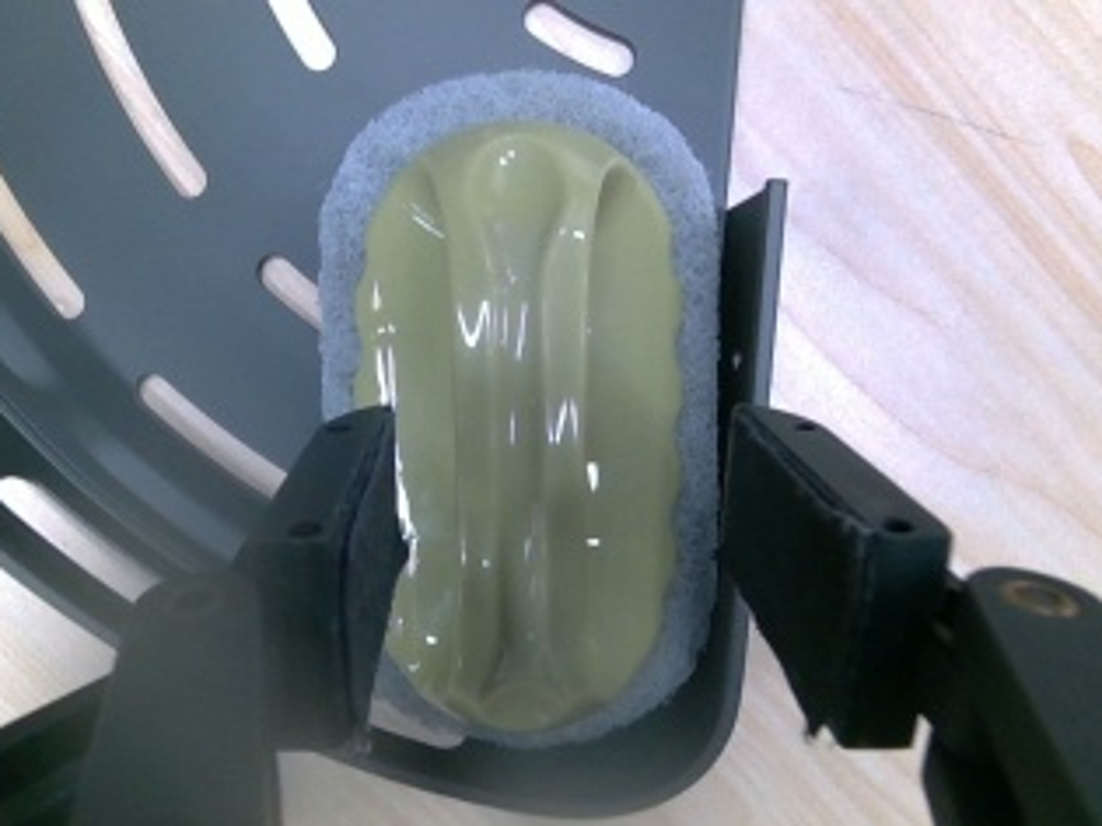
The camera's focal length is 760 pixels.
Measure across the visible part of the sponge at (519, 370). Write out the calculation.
Physical size ≈ 12.6 cm
Edge pixels: (519, 71), (519, 743)
Size in pixels = 743 − 71 = 672 px
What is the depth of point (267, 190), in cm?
17.1
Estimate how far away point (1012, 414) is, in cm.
17.5
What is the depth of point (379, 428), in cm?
9.5
